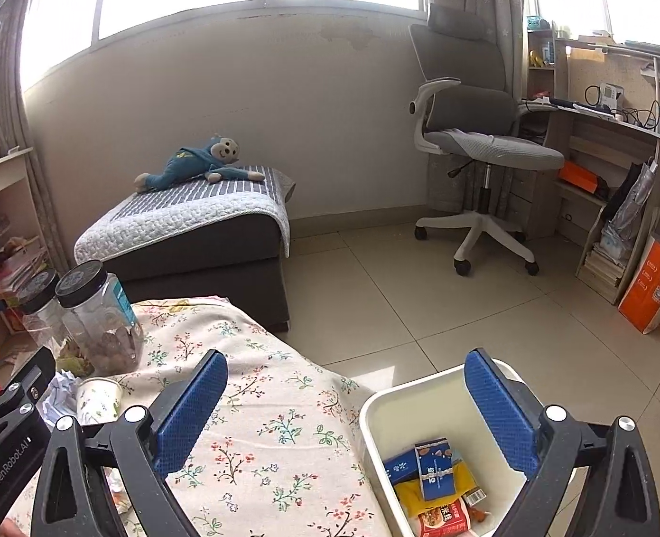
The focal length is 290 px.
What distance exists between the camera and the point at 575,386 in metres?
0.52

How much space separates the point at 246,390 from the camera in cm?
34.1

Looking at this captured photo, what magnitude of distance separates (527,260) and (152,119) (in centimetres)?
161.5

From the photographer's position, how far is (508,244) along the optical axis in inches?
40.30

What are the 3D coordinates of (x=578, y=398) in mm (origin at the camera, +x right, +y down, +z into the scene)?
(628, 333, 491)

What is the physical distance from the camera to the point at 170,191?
30.44 inches

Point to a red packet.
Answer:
(442, 517)

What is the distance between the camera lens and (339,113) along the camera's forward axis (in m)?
1.12

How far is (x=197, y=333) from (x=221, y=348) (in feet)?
0.20

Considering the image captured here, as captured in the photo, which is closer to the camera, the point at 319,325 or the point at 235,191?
the point at 235,191

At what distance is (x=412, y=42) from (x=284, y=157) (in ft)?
2.45

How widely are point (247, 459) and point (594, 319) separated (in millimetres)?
1124

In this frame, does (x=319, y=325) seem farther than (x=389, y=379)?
Yes

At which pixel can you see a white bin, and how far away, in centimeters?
(395, 399), 32.9 centimeters

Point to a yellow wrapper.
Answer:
(412, 496)

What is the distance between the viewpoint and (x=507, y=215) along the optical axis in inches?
51.27

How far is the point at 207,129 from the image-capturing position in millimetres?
1015

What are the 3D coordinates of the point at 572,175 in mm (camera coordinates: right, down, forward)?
(1164, -460, 1002)

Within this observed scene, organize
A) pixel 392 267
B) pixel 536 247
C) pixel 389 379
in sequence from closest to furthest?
1. pixel 389 379
2. pixel 392 267
3. pixel 536 247

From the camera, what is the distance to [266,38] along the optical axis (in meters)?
0.89
